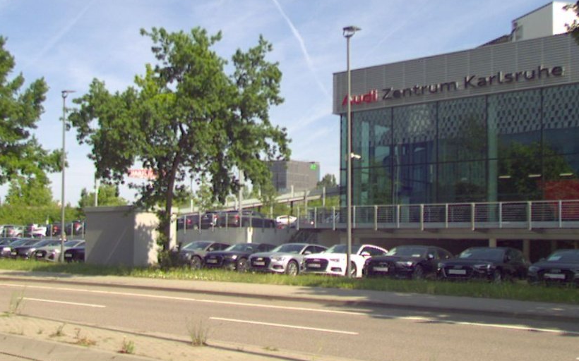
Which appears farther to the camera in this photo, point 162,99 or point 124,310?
point 162,99

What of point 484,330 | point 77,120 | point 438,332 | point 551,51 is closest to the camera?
point 438,332

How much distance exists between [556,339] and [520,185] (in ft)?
146

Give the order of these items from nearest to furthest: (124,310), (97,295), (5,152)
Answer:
(124,310) → (97,295) → (5,152)

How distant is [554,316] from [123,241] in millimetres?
20608

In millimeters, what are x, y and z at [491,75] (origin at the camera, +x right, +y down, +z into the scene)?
(10355, -5294, 38304)

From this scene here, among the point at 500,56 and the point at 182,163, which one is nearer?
the point at 182,163

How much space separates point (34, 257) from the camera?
35.4 m

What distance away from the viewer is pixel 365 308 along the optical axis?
16.1m

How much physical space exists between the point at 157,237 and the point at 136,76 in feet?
31.2

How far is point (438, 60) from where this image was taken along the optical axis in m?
40.1

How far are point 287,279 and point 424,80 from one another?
22.0m

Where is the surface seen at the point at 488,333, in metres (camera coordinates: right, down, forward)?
(3.05, 2.32, 11.22)

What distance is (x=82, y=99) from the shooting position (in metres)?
24.1

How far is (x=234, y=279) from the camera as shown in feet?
74.7

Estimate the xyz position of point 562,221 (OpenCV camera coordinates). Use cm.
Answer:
(1253, 188, 3416)

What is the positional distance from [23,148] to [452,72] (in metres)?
25.4

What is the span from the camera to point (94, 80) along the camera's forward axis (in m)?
23.4

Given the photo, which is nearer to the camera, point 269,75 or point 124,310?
point 124,310

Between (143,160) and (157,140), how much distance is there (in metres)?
1.97

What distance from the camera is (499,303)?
1623cm

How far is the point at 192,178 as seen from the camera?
26946 millimetres

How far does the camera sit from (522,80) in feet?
123
